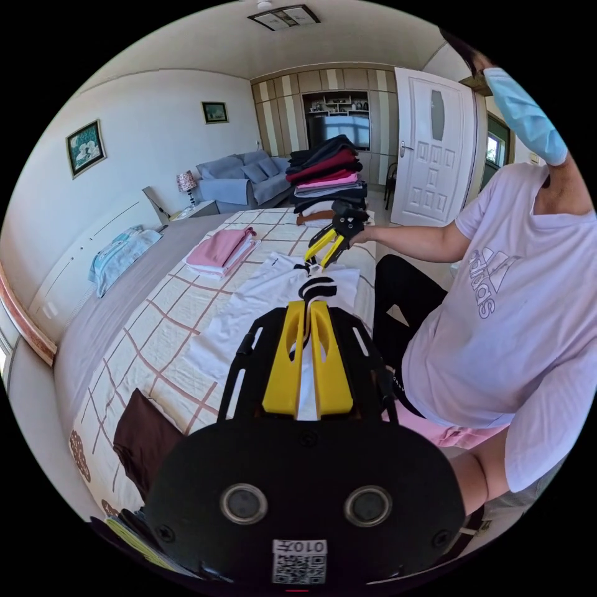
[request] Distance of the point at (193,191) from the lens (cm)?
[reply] 207.1 cm
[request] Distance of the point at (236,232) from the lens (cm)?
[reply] 81.1 cm
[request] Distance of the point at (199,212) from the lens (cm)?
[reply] 202.8 cm
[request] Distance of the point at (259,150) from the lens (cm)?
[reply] 316.6 cm
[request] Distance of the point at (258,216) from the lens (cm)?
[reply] 122.1 cm
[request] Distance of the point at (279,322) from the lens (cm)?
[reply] 10.4 cm
